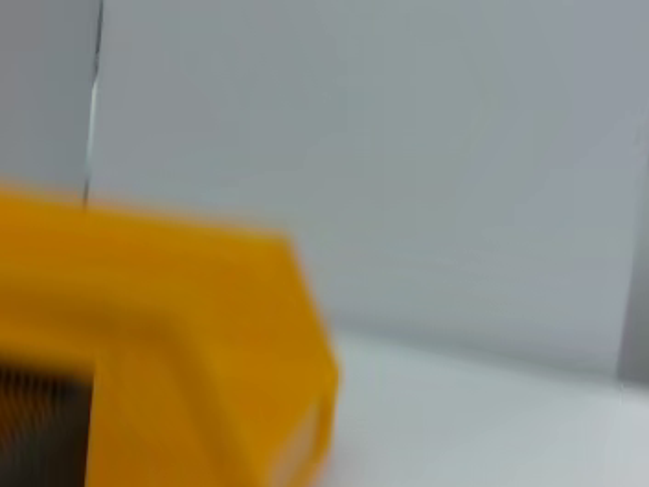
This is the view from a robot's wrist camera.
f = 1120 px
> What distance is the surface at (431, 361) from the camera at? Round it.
33 inches
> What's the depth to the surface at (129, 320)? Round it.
16 inches
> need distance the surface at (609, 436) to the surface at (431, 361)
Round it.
5 inches
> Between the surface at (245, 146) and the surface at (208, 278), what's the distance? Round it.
12 inches
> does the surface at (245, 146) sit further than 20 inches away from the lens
Yes
